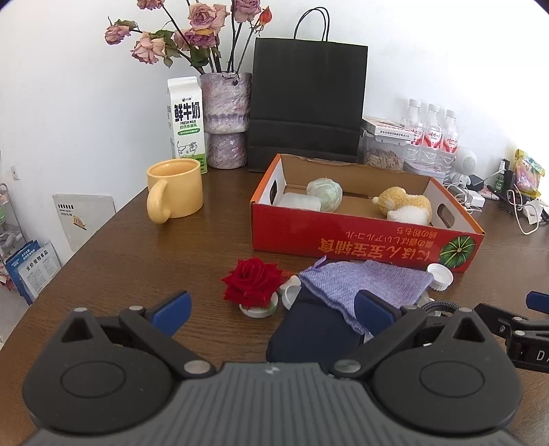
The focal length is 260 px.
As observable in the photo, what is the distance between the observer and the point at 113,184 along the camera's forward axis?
802 mm

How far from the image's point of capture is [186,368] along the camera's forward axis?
0.189ft

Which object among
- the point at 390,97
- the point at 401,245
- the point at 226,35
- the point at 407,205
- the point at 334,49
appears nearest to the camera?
the point at 401,245

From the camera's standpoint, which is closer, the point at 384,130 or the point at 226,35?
the point at 384,130

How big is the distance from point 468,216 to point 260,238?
32.0cm

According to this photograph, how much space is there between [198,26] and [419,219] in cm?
52.3

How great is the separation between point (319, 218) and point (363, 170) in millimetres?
244

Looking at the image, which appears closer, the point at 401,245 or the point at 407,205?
the point at 401,245

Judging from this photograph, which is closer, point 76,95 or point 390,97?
point 390,97

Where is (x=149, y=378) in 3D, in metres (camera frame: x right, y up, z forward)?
(-0.030, -0.037, 0.050)

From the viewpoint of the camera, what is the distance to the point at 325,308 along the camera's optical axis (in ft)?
0.69

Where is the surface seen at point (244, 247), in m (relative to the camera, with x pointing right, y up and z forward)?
(-0.039, -0.025, 0.352)

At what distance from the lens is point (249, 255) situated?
33.6 centimetres

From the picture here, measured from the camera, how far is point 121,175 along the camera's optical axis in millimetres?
782

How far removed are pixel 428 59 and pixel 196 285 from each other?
2.521 feet

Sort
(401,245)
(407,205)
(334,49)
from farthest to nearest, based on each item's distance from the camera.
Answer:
(334,49), (407,205), (401,245)

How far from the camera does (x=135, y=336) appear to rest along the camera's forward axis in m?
0.07

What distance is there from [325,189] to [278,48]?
34.9 centimetres

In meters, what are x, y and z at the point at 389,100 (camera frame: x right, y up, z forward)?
(0.313, 0.345, 0.575)

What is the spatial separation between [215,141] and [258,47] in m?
0.25

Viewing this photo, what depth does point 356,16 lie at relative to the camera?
0.47m

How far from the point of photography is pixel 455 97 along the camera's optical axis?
1.724 ft

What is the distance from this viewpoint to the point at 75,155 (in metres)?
0.76
